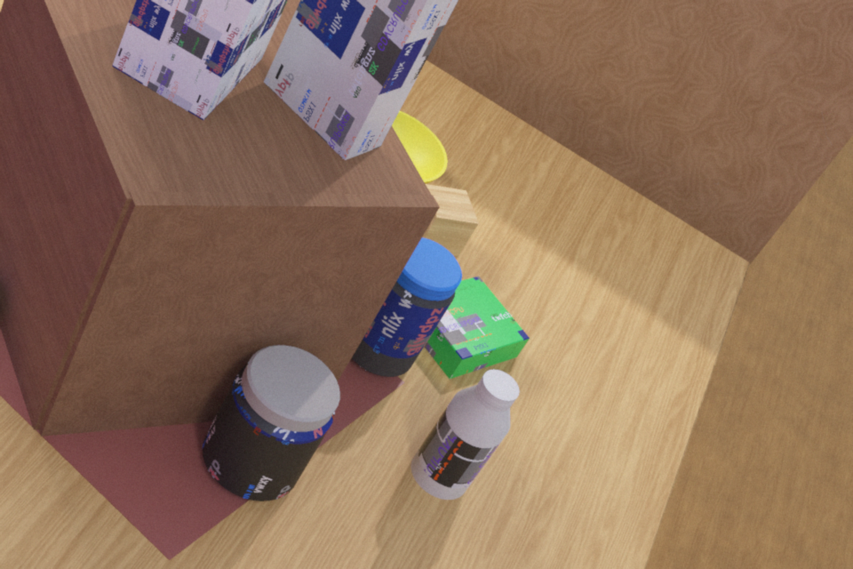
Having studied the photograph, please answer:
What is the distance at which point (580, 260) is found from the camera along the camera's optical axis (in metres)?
1.47

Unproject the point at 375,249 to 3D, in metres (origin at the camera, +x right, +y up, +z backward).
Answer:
(-0.036, 0.024, -1.036)

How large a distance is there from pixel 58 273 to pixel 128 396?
4.18 inches

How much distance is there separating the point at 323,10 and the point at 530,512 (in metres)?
0.44

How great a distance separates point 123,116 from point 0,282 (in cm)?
20.9

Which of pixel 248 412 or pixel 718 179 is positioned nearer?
pixel 248 412

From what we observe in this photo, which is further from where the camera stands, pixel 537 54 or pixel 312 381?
pixel 537 54

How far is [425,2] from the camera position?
0.94 meters

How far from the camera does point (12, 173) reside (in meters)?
1.06

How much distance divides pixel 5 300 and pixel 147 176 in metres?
0.22

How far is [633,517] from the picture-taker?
48.75 inches

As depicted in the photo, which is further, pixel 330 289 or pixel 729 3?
pixel 729 3

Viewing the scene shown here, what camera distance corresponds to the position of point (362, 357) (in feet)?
3.98

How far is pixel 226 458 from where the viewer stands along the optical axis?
1.05 meters

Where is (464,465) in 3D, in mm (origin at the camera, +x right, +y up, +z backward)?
(29, -138, -1134)

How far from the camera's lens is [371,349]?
3.949 ft

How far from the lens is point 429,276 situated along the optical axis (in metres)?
1.17

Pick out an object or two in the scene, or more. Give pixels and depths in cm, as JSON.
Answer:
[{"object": "box", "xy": [474, 332], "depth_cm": 127.6}, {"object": "jar", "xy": [271, 423], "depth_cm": 102.3}]
